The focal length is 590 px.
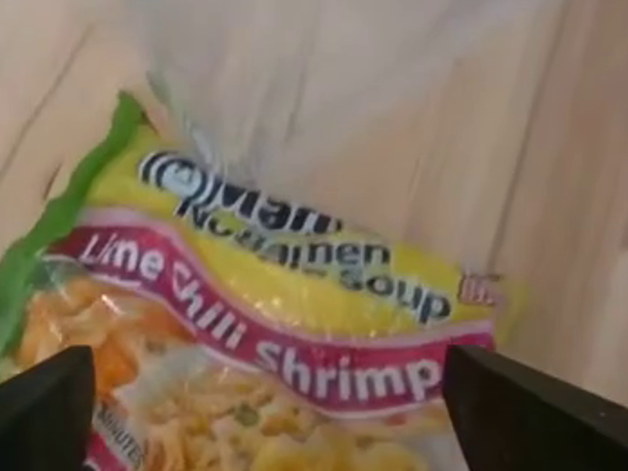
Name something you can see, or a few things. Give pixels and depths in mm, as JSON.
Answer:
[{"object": "yellow-and-green shrimp ramen packet", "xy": [267, 412], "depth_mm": 119}]

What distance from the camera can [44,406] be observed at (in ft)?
0.25

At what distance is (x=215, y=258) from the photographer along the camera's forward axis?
5.46 inches

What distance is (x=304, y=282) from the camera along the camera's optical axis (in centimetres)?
13.7

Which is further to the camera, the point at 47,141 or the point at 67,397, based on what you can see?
the point at 47,141

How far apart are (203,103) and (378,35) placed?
0.06 meters

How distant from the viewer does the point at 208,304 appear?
13.3 centimetres

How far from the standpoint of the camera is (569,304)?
0.18 meters

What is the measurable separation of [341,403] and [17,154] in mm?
139

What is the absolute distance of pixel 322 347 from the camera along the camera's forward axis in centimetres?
13.1

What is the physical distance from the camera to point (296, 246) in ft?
0.47

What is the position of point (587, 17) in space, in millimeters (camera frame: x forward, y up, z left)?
(210, 71, -88)

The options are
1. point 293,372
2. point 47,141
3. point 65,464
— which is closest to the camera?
point 65,464

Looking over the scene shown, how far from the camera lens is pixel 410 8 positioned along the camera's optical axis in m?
0.21

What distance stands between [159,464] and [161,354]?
24 millimetres

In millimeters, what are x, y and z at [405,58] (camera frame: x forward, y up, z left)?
(203, 58, -29)

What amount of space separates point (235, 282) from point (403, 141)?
86 mm

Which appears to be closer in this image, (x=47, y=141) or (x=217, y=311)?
(x=217, y=311)
